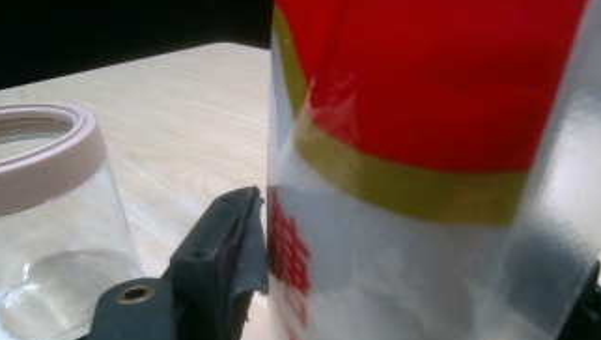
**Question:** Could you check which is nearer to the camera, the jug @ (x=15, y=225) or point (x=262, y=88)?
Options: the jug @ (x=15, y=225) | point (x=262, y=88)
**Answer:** the jug @ (x=15, y=225)

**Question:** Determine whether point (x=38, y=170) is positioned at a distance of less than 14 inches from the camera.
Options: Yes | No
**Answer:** Yes

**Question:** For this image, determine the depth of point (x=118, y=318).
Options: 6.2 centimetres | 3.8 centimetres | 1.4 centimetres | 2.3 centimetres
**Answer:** 6.2 centimetres

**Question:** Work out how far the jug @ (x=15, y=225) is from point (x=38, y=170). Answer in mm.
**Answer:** 23 millimetres

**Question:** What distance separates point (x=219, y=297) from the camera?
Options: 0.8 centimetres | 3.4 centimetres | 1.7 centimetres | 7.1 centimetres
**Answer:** 7.1 centimetres

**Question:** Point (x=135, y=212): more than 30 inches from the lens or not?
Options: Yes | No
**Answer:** No

